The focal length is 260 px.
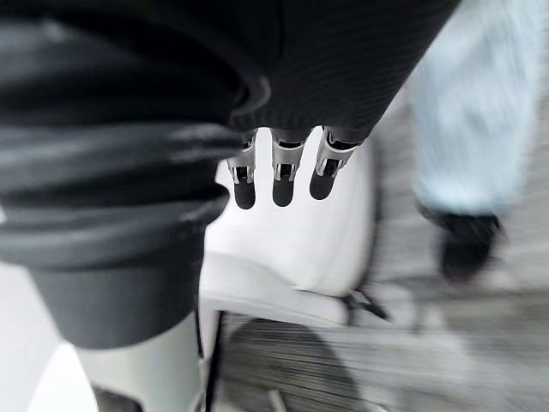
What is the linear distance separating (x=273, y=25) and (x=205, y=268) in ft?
1.18

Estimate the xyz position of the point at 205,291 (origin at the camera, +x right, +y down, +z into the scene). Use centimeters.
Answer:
(-8.6, 10.3, 36.2)

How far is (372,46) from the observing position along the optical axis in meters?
0.05

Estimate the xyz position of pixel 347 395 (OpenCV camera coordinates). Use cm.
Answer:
(19.7, 43.4, 63.2)

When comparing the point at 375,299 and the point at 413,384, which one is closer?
the point at 413,384

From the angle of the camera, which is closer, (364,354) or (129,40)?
(129,40)

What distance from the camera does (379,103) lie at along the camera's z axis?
0.248 feet

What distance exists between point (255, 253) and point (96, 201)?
407mm

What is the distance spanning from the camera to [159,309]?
0.06m

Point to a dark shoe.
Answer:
(467, 245)

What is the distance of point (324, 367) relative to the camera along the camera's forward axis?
0.70 metres

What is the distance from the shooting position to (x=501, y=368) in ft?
1.49

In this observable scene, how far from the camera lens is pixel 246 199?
6.60 inches

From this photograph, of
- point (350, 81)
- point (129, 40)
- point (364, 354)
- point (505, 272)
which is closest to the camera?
point (129, 40)

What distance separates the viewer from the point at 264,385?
2.684 ft

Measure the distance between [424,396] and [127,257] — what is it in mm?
686

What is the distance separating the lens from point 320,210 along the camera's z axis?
1.409 feet
